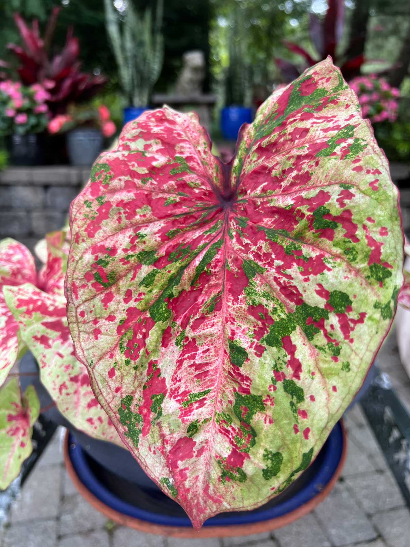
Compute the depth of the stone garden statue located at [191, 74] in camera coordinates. It's roughly 4.5 m from the lens.
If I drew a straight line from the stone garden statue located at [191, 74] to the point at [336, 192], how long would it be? Around 3.7 m.
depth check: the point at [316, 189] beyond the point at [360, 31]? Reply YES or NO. NO
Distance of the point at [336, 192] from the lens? Looks like 1.1 m.
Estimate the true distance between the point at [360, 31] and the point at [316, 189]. They're about 3.3 m apart.
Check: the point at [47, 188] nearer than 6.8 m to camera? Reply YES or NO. YES
